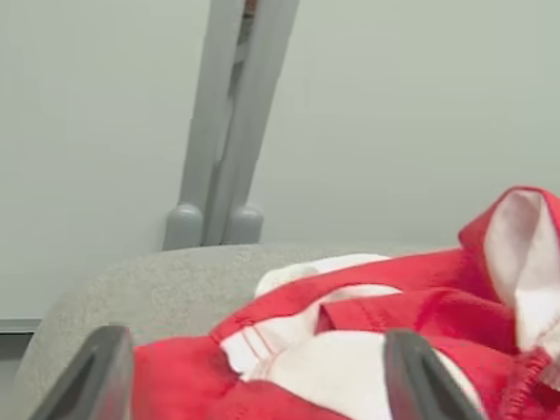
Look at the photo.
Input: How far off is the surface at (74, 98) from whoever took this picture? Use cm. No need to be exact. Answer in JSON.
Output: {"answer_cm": 59}
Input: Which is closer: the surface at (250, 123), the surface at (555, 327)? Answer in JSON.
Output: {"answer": "surface at (555, 327)"}
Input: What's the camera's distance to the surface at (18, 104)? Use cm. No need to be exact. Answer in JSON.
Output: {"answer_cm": 57}
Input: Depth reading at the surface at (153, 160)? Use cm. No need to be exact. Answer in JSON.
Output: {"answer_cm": 65}
